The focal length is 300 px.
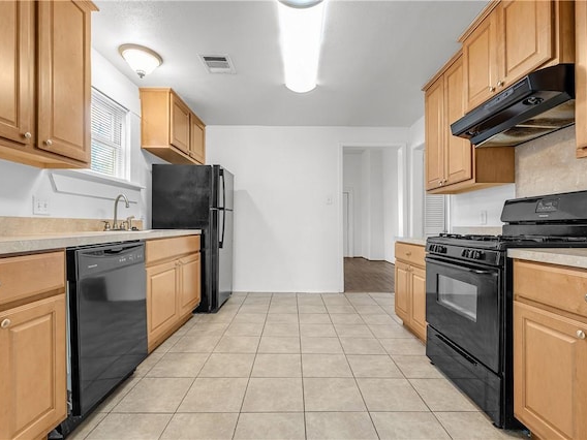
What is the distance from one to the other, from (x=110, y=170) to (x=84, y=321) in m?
1.94

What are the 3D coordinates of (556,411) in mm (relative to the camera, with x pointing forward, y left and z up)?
(1165, -1037, -755)

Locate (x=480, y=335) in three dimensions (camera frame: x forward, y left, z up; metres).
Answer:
(1.61, -1.01, -0.62)

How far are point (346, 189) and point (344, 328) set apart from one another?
20.8ft

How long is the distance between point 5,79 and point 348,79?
8.52 feet

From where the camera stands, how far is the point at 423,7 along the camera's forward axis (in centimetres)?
202

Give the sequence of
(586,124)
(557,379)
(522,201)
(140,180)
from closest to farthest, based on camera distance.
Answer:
(557,379) < (586,124) < (522,201) < (140,180)

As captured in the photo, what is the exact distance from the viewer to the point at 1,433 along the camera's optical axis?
1132 mm

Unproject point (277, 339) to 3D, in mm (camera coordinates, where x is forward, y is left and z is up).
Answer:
(2673, 136, -1044)

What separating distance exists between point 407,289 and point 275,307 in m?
1.66

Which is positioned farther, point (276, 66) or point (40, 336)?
point (276, 66)

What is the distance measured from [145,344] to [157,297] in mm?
393

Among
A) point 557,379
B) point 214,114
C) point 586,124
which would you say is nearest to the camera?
point 557,379

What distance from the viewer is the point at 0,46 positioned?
4.80 feet

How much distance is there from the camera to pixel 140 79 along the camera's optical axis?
318cm

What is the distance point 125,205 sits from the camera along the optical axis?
311cm

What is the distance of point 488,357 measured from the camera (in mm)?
1530

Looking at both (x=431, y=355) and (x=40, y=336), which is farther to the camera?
(x=431, y=355)

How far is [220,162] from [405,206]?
113 inches

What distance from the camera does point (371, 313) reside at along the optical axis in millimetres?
3426

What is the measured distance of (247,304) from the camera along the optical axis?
12.8 ft

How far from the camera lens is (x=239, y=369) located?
213cm

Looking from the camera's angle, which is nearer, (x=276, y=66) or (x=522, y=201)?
(x=522, y=201)
